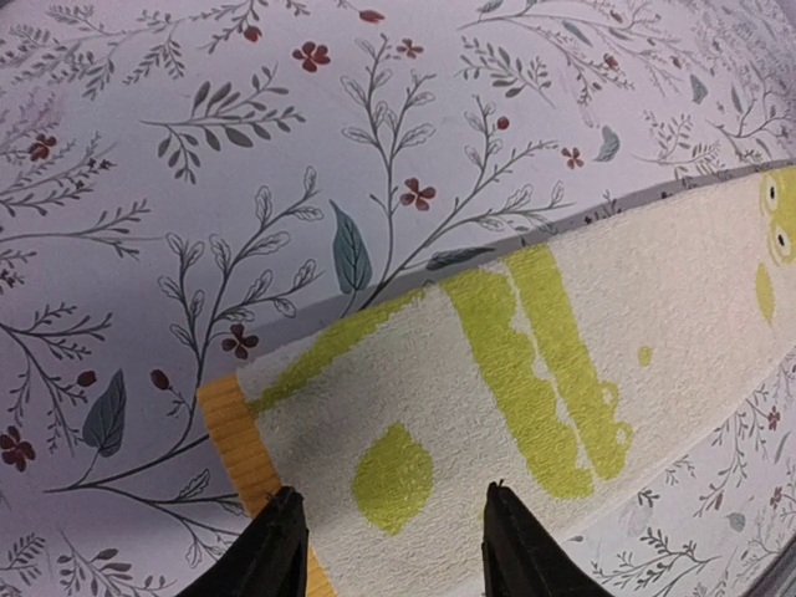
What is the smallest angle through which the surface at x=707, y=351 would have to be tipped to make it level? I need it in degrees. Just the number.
3
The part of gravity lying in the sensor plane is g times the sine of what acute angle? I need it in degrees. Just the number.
15
